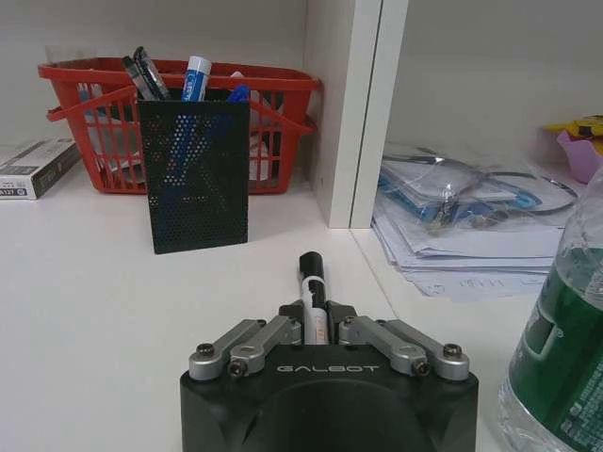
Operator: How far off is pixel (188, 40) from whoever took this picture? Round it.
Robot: 0.47 metres.
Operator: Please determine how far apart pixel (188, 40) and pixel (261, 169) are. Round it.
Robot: 0.22 metres.
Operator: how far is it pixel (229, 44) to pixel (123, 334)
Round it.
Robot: 0.40 metres.
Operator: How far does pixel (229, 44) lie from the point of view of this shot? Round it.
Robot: 0.48 metres.
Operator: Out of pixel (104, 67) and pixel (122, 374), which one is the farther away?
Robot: Pixel (104, 67).
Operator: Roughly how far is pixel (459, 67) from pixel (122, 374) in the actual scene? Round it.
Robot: 0.55 metres.
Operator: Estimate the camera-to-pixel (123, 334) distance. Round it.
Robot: 0.20 metres.
